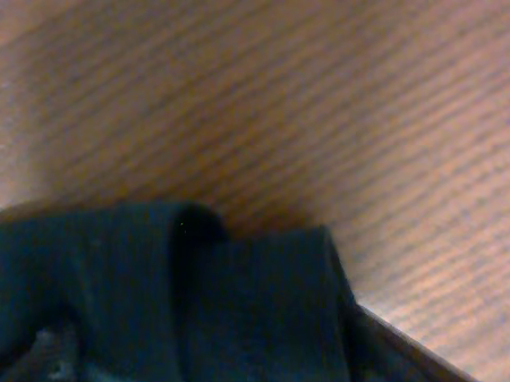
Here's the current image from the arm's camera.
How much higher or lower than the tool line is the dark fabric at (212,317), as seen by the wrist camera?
1.3 centimeters up
